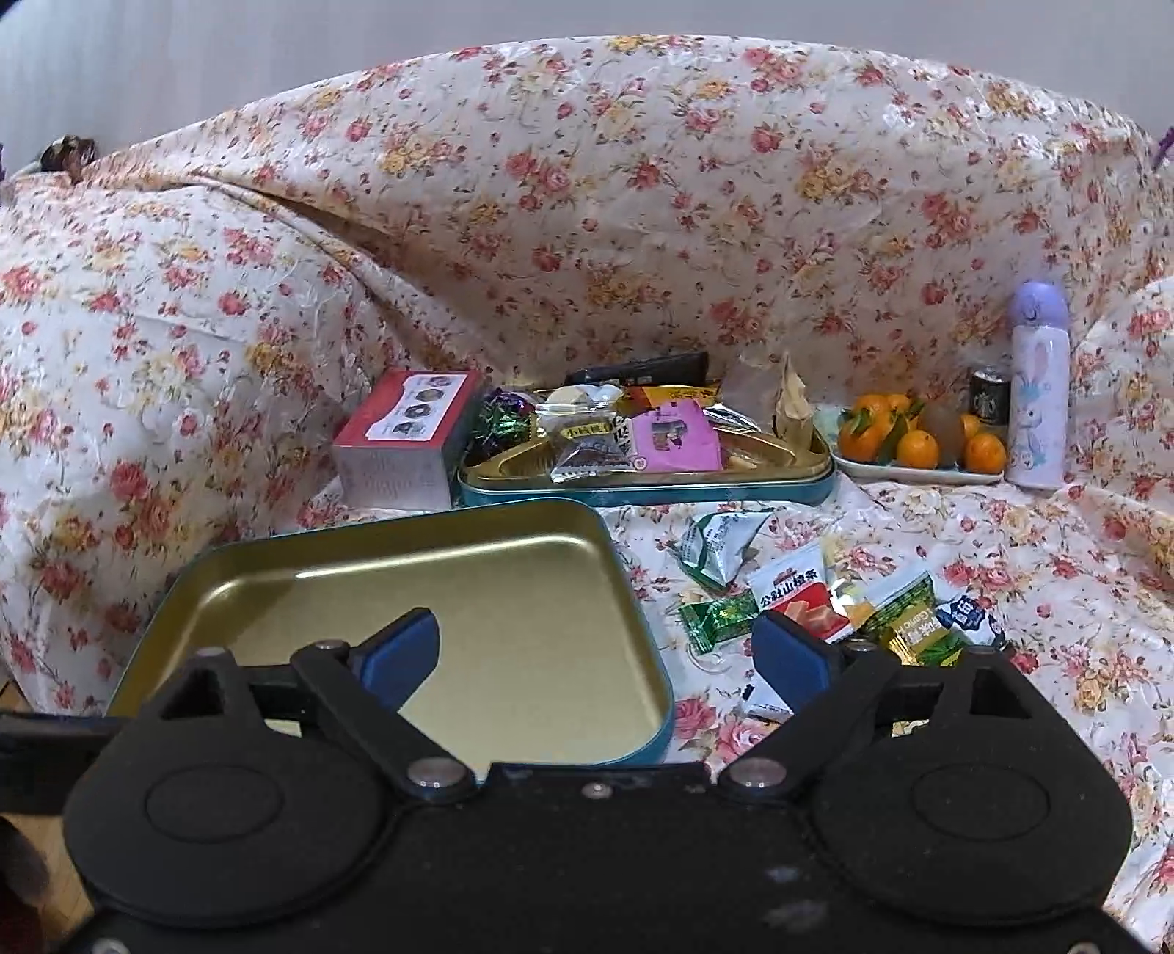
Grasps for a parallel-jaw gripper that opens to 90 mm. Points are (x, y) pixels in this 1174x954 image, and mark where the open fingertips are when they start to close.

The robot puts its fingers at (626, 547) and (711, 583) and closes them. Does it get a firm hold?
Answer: No

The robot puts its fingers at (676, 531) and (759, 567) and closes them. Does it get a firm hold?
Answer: Yes

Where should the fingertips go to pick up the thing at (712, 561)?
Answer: [[677, 562], [776, 546]]

